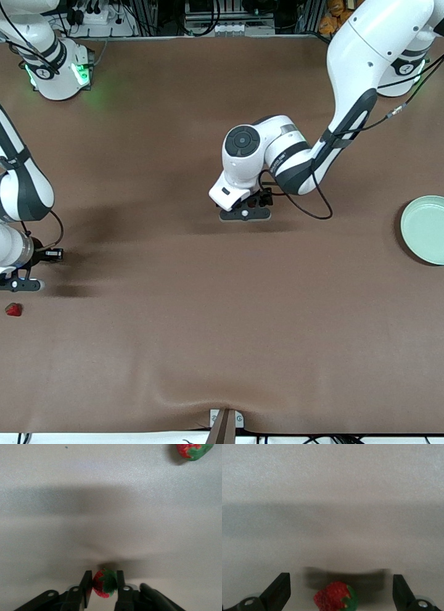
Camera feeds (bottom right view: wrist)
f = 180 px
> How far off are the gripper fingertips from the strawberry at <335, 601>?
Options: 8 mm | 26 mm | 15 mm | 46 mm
26 mm
